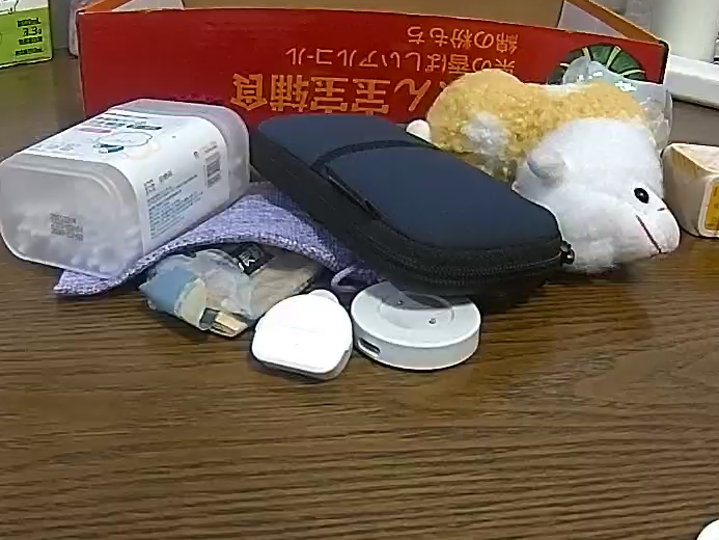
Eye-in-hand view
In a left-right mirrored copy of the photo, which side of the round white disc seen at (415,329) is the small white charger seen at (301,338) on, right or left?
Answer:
right
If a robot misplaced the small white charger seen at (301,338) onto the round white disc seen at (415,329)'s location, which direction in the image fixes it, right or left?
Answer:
left
